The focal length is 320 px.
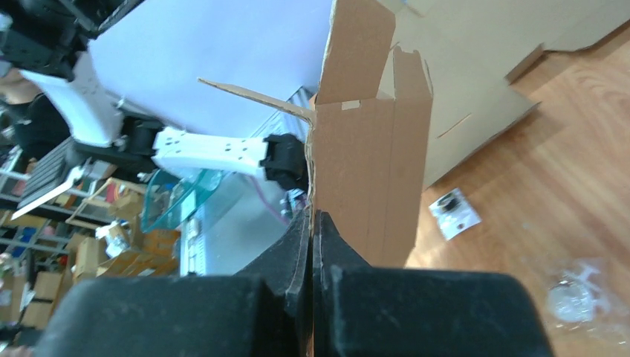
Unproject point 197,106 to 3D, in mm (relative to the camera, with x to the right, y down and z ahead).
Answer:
(-291, -179, 814)

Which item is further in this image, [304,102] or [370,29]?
[304,102]

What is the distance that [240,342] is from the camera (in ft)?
0.10

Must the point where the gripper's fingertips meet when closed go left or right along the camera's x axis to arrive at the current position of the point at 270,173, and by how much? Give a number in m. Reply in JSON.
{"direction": "left", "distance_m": 0.067}

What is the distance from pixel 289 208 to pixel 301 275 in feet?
2.07

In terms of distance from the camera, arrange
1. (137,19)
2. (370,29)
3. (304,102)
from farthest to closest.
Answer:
(304,102) > (137,19) > (370,29)

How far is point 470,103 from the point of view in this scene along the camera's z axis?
19.53 inches

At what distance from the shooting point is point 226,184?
93.8 cm

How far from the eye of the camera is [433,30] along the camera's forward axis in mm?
598

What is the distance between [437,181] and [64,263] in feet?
14.46

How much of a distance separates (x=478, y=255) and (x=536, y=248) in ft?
0.21

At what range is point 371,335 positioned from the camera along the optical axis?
0.098 feet

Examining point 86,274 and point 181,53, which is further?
point 86,274

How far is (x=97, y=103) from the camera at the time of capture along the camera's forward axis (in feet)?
1.48

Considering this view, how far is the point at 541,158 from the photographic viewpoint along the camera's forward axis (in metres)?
0.40

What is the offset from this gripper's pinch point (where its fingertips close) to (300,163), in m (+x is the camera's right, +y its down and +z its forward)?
(-0.014, -0.041, 0.419)

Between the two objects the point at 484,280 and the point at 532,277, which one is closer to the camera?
the point at 484,280

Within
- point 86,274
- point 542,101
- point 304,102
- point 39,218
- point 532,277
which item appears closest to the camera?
point 532,277

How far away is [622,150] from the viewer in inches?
13.82

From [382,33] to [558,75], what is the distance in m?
0.40

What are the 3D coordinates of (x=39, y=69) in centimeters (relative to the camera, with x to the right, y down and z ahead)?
(-30.4, -11.9, 35.2)

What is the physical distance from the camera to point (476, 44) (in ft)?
1.72

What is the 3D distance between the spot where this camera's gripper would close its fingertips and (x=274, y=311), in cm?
10.1

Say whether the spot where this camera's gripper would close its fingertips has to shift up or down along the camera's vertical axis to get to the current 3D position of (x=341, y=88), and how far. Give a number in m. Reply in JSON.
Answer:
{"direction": "up", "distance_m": 0.059}

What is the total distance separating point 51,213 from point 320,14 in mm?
4254

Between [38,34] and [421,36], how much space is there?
586 mm

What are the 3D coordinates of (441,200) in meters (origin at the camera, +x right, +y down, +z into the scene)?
(0.193, 0.035, 0.471)
